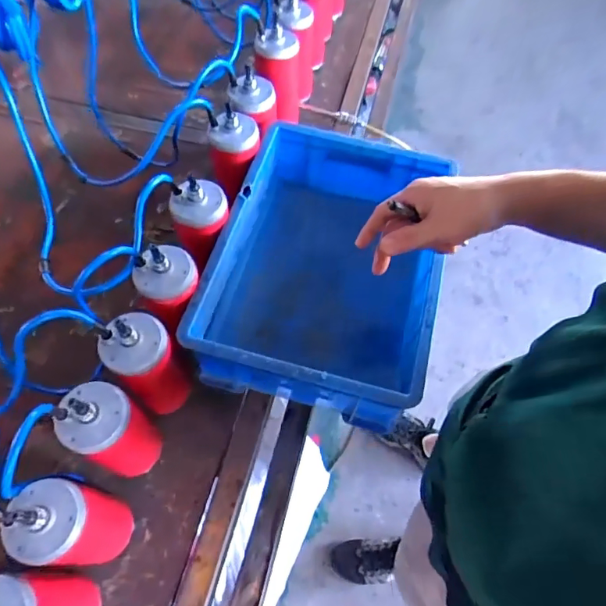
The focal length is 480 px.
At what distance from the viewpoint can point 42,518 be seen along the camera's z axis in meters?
0.454

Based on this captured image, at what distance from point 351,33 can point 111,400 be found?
41.08 inches

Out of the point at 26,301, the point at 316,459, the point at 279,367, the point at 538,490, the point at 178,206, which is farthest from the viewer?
the point at 316,459

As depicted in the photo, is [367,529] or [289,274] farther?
[367,529]

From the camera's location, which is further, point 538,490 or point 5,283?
point 5,283

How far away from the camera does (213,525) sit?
61.7 centimetres

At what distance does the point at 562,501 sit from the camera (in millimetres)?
273

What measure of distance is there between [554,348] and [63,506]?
46.4 centimetres

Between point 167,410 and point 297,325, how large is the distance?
0.223m

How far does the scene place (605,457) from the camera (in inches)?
10.11

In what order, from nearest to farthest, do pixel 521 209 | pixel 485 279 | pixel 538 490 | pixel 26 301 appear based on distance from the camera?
pixel 538 490 → pixel 521 209 → pixel 26 301 → pixel 485 279

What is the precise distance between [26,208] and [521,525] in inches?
32.08

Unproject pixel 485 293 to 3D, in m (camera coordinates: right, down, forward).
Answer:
(0.610, -0.033, 1.622)

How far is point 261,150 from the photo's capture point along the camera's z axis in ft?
2.440

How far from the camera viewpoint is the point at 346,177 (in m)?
0.769

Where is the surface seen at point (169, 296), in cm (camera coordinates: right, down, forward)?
(-16.1, -0.8, 58.6)

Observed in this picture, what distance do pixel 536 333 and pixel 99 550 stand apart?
4.854 feet

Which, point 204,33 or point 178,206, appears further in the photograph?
point 204,33

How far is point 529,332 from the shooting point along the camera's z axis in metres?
1.623

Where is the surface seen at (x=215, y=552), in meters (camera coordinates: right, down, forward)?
(-0.108, 0.306, 0.594)

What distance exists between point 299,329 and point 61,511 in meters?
0.389

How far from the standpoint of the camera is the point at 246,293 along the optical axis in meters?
0.700

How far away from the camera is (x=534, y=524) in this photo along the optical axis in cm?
29.6
